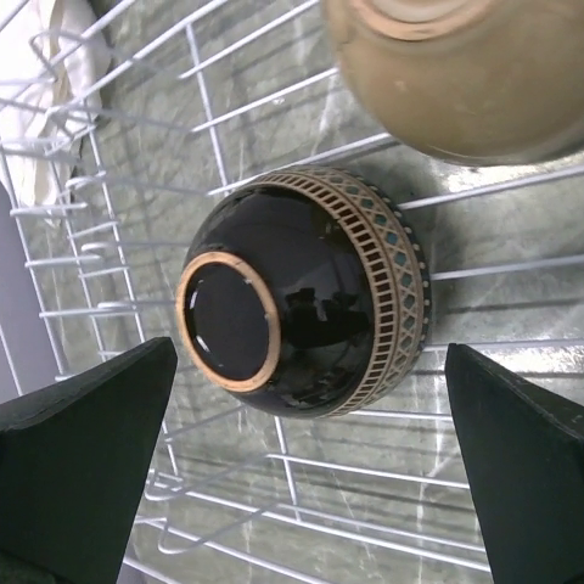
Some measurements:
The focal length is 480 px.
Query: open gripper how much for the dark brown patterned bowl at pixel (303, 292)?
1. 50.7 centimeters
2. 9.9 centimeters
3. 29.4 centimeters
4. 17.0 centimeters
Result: 2.
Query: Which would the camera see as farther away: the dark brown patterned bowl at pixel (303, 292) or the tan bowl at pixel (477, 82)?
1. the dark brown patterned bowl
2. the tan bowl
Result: 1.
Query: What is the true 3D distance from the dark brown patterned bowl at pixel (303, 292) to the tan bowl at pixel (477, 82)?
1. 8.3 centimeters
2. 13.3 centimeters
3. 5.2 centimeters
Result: 1.
